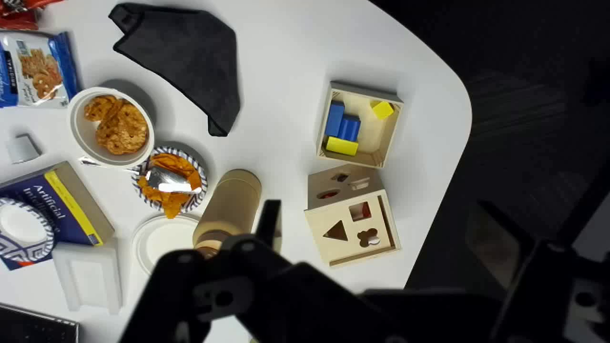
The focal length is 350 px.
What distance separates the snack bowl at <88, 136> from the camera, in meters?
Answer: Around 0.658 m
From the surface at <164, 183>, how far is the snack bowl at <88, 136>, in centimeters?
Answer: Around 16.0 cm
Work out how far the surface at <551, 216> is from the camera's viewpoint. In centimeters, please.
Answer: Around 166.6 cm
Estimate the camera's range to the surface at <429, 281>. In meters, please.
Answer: Around 1.852 m
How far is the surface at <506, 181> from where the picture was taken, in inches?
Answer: Around 62.6 in
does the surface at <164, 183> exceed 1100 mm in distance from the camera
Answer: No
